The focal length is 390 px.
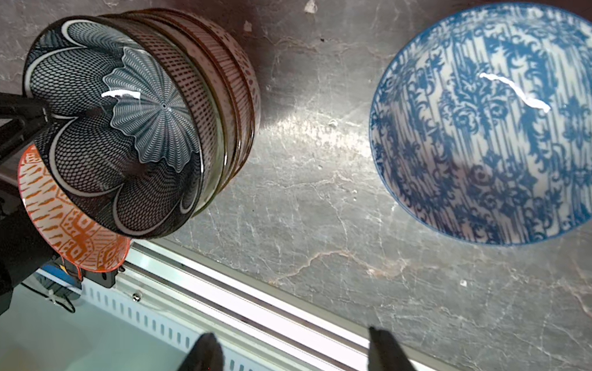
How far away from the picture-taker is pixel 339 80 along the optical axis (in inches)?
10.17

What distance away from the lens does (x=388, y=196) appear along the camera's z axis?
288 mm

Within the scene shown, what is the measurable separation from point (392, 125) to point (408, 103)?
19 mm

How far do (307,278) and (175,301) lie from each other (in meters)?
0.159

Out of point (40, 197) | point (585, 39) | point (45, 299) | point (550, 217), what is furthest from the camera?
point (45, 299)

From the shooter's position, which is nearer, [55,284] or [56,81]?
[56,81]

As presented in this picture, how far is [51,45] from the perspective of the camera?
0.631 ft

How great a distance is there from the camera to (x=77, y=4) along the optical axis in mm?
300

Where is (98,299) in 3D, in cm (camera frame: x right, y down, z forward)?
(-23.4, 12.2, 47.3)

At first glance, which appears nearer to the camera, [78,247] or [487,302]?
[487,302]

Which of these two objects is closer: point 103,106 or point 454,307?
point 103,106

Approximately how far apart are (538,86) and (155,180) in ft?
0.743

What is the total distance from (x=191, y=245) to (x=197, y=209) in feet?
0.611

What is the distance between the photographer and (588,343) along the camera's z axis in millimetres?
289

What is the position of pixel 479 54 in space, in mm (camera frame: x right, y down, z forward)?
(102, -69, 211)

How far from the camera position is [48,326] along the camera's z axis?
545mm

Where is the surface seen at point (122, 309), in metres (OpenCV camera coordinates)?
(-0.200, 0.129, 0.464)

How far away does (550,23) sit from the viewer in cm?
16.6

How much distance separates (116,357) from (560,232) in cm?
50.8

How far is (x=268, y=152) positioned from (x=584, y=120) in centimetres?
20.0

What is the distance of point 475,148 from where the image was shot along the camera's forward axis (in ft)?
0.781

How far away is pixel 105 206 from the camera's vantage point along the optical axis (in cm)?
23.3

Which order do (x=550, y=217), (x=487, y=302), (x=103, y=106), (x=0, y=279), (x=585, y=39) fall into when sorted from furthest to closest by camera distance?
(x=0, y=279)
(x=487, y=302)
(x=103, y=106)
(x=550, y=217)
(x=585, y=39)
